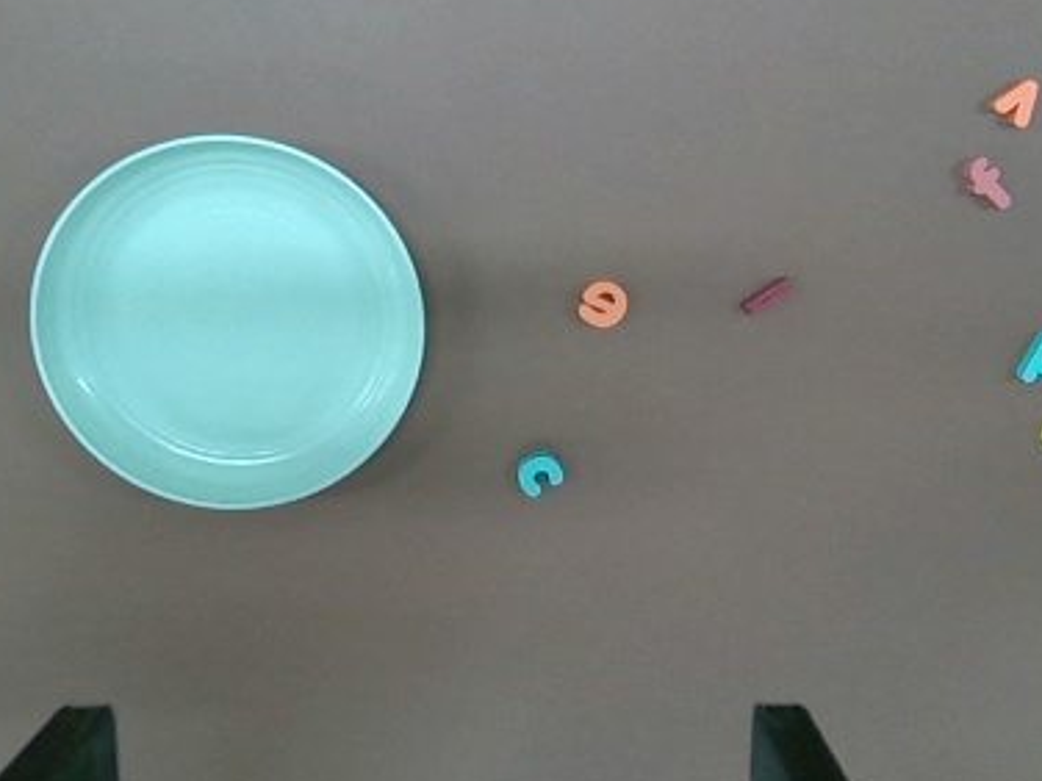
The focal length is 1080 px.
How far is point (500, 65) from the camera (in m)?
0.558
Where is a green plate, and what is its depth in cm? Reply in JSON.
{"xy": [228, 325], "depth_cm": 57.1}
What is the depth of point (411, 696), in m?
0.639
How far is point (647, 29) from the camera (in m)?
0.561
